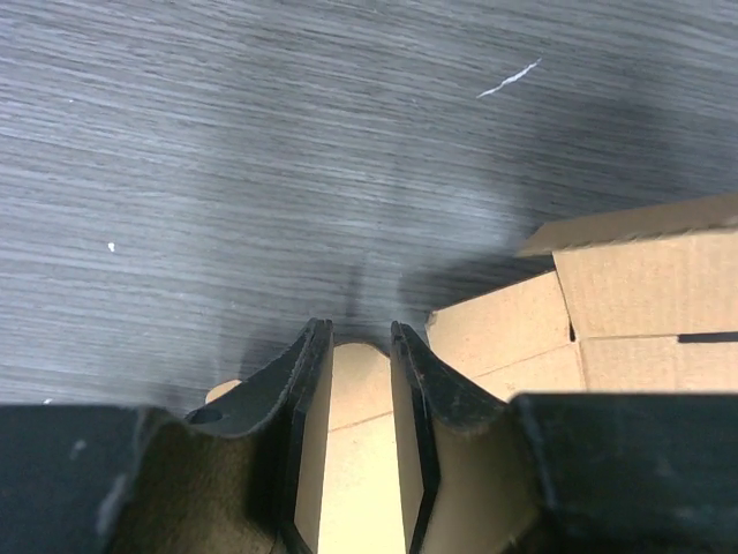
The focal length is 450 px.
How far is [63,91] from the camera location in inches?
6.06

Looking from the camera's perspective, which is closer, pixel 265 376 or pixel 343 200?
pixel 265 376

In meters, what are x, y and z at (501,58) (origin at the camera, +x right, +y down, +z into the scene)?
(0.047, -0.079, 0.161)

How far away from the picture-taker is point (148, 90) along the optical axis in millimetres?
156

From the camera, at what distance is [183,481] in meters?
0.040

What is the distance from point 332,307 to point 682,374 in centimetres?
14.3

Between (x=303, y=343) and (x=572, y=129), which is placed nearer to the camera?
(x=303, y=343)

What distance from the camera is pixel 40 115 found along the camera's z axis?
0.156 m

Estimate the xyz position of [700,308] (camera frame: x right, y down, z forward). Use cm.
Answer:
(11.3, 1.0, 15.3)

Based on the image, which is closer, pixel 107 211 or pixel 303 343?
pixel 303 343

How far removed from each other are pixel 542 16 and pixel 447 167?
0.200 feet

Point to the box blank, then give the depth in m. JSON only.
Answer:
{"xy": [645, 289], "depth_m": 0.157}

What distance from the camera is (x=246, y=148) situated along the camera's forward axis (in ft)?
0.535

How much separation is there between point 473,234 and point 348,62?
78mm

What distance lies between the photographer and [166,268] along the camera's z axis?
0.172m

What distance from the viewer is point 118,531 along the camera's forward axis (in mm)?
30

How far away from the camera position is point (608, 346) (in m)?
0.184

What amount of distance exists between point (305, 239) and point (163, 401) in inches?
3.55
